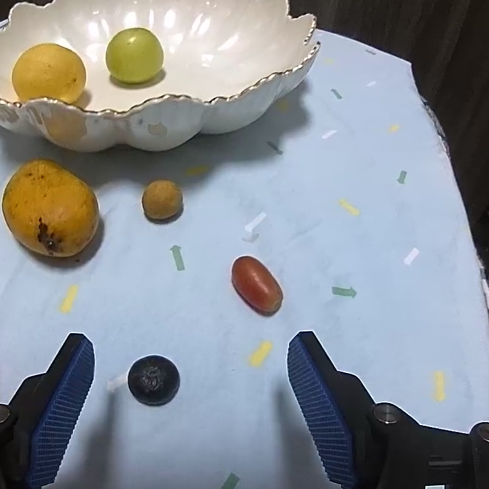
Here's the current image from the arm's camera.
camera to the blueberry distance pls 14.8 centimetres
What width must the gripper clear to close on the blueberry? 2.2 centimetres
